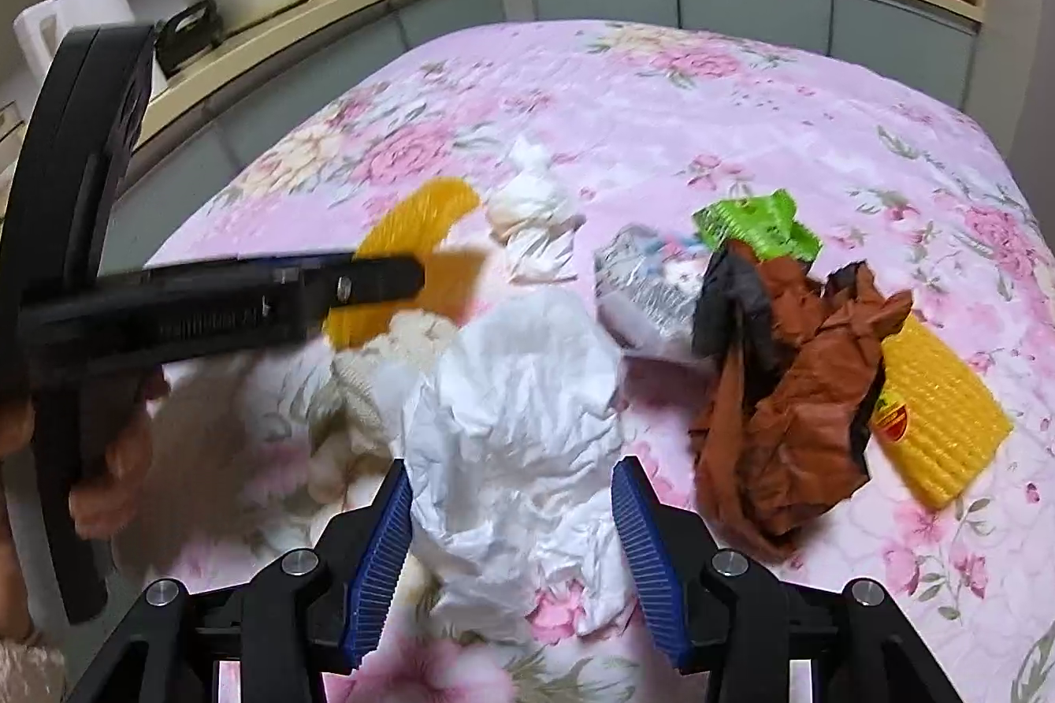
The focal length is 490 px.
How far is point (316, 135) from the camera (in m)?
0.382
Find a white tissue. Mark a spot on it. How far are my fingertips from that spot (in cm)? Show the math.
Where the fingertips would meet: pixel (519, 487), depth ≈ 12.9 cm
White tissue: pixel (530, 213), depth ≈ 21.9 cm
Ahead = object depth - fingertip depth = 21.9 - 12.9 = 9.0 cm
Right of the fingertips ≈ 0.6 cm
Down from the fingertips ≈ -10.1 cm
Distance = √(ahead² + right² + down²) = √(9.0² + 0.6² + (-10.1)²) = 13.5 cm
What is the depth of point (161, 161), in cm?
43.0
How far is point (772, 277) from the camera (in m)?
0.114
